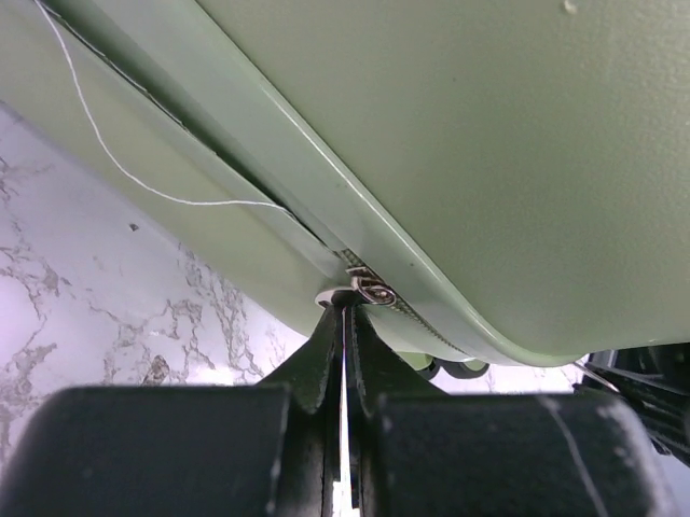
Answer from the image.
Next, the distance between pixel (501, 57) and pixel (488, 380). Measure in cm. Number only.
31.0

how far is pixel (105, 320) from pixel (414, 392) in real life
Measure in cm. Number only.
15.6

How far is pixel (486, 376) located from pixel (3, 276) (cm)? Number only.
31.2

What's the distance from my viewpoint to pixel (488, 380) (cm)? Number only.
33.8

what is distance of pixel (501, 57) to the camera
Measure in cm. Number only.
7.0

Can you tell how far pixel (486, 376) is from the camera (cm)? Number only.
33.7

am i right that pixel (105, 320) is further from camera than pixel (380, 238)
Yes

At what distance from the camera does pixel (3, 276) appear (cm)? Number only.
16.1

